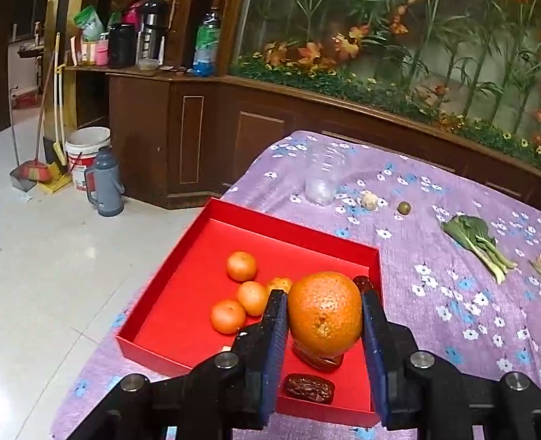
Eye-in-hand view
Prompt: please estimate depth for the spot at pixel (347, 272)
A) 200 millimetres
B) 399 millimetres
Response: B) 399 millimetres

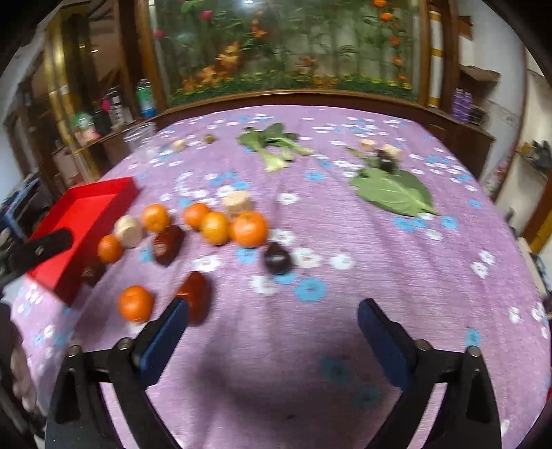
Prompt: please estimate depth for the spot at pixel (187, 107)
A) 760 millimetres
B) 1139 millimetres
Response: B) 1139 millimetres

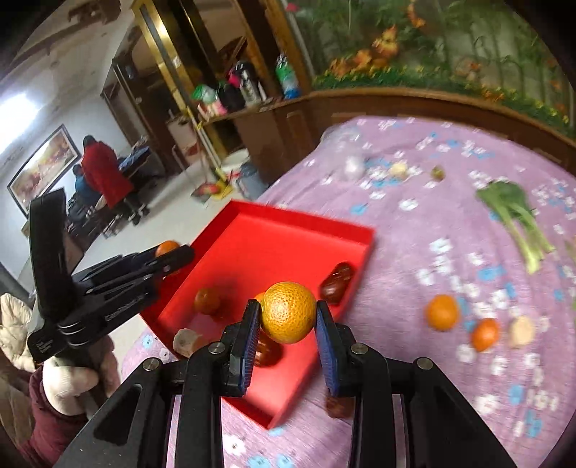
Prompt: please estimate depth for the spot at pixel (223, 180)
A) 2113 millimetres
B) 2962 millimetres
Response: A) 2113 millimetres

